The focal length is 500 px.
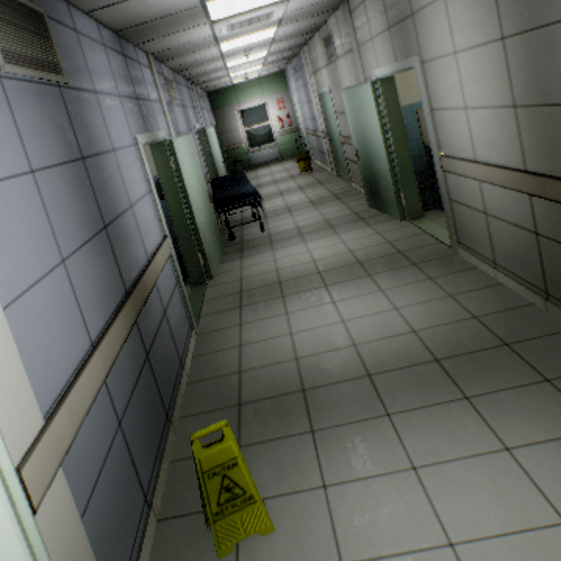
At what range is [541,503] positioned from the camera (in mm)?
2671

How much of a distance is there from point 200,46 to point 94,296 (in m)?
5.75

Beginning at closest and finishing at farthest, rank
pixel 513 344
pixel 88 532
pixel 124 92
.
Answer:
pixel 88 532
pixel 513 344
pixel 124 92

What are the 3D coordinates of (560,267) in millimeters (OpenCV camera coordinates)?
(1964, -130, 3892)

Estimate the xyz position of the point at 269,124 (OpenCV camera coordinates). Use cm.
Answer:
(-47, -606, 1866)

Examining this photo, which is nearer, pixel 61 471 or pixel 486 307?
pixel 61 471

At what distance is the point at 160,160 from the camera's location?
20.8ft

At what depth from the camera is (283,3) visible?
5.76m

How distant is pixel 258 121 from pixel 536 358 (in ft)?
54.3

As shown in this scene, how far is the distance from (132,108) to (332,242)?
3.58 m

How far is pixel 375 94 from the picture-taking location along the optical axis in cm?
684

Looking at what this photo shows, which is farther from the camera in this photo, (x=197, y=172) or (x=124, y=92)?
(x=197, y=172)

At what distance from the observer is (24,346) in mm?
1977

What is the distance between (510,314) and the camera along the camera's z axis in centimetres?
435

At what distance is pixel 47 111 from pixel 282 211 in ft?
25.4

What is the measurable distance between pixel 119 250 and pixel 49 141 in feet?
3.39

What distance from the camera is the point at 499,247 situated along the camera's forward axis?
477cm

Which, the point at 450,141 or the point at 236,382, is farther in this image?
the point at 450,141

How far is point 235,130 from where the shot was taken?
18518 millimetres

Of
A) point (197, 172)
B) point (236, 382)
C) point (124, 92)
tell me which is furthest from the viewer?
point (197, 172)

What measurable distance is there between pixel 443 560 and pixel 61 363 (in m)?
1.90

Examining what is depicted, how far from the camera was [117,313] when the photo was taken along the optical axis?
9.91 feet

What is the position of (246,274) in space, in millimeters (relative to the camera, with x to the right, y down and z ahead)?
(-509, -124, 6964)
